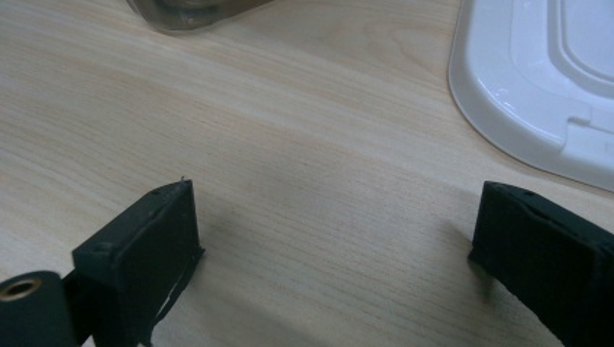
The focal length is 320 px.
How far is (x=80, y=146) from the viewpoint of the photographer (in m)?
0.12

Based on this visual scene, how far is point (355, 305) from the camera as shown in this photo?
9.0 centimetres

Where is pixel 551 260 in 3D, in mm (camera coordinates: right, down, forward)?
(49, 18, 63)

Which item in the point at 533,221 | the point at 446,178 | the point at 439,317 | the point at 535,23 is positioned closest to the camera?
the point at 533,221

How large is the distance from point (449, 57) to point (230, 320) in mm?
134

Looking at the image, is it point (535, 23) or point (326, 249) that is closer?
point (326, 249)

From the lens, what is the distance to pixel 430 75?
0.433 ft

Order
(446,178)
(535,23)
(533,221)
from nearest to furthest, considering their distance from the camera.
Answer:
(533,221), (446,178), (535,23)

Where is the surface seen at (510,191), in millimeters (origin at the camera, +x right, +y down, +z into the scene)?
(48, 4, 74)

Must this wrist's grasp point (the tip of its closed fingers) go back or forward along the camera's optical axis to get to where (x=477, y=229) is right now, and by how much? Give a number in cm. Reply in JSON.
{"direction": "back", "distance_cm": 2.7}

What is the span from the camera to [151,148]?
116mm

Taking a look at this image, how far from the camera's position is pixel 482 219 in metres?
0.08

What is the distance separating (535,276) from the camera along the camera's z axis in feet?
0.22

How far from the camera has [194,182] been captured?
4.31 inches

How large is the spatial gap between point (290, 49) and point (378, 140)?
0.196ft

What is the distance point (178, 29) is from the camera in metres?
0.14

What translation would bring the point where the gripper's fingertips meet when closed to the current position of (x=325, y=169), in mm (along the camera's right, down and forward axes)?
(-2, -8, -1)

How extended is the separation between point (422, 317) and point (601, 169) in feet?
0.25

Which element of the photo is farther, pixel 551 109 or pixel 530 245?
pixel 551 109

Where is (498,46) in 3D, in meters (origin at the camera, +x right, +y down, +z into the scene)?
(0.075, -0.049, 0.121)

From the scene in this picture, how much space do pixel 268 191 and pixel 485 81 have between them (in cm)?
8.7

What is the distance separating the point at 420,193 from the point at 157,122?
0.333 feet

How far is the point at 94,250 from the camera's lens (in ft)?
0.17

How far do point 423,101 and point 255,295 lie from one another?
0.312 feet

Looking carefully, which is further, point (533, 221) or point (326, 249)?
point (326, 249)

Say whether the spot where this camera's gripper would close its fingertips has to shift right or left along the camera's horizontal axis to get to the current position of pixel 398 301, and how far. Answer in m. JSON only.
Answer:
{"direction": "right", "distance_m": 0.018}

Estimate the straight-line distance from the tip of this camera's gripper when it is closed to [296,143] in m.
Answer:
0.02
